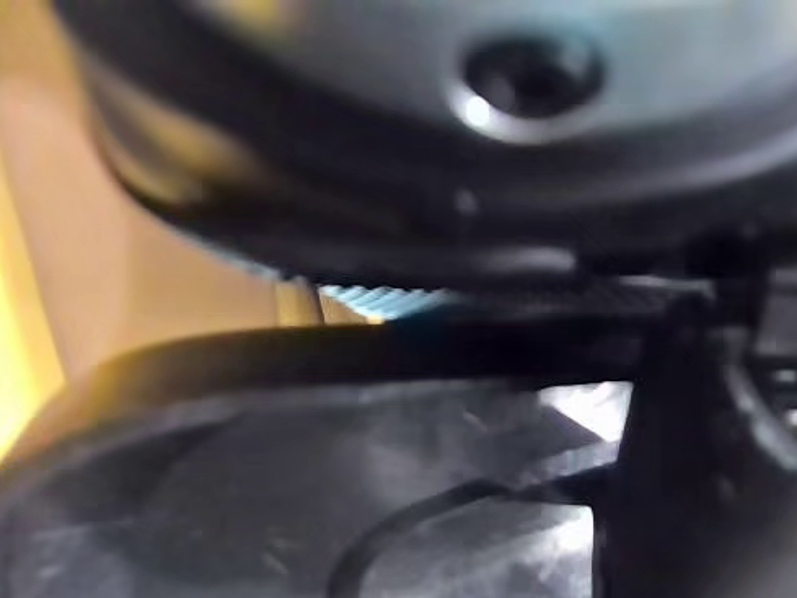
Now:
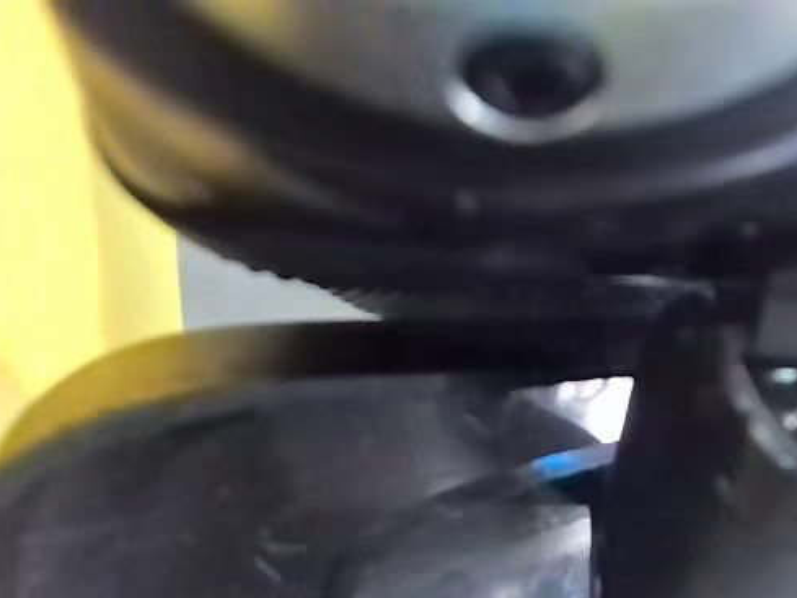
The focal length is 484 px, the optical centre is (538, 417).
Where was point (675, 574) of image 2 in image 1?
on the gripper
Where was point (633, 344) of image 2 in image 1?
on the gripper
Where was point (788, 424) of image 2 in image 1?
moved
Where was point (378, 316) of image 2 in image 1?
on the gripper
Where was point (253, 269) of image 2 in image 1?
on the gripper
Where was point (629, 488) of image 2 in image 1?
on the gripper
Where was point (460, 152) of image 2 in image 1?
on the gripper
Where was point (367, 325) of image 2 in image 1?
on the gripper
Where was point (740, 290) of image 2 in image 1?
on the gripper
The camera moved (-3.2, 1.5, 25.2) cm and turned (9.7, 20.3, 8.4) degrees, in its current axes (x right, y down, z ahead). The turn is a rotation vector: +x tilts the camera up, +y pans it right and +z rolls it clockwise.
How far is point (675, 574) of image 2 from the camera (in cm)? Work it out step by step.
In image 1: it moves with the camera, so can't triangulate
Depth by eye ≈ 6.5 cm
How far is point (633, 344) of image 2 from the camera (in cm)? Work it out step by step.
In image 1: it moves with the camera, so can't triangulate
Depth by eye ≈ 6.9 cm
